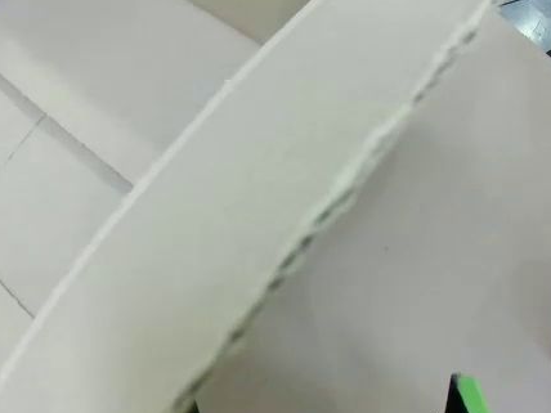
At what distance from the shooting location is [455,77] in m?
0.291

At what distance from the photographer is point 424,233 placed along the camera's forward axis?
26.4 centimetres

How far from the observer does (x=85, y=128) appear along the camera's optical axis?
280 millimetres

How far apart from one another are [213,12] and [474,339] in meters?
0.267

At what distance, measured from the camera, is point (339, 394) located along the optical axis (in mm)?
241

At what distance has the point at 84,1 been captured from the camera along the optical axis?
307 mm

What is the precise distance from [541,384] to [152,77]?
1.024ft

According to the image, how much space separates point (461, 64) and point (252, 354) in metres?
0.232

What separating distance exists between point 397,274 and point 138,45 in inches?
8.74

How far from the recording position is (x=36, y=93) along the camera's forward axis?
288mm

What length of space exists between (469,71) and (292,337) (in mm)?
211

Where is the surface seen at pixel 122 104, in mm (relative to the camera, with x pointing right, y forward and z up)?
(-97, 284, 66)

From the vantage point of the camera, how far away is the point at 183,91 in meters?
0.286

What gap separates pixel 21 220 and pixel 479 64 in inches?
12.57

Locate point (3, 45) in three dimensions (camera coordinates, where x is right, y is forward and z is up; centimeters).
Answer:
(-20.5, 30.0, 12.7)

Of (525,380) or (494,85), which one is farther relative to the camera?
(494,85)

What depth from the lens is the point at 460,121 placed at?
28.2 cm

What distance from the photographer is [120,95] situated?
0.938 feet

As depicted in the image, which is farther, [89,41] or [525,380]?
[89,41]

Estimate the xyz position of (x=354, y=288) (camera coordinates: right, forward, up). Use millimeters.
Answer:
(44, 256, -46)
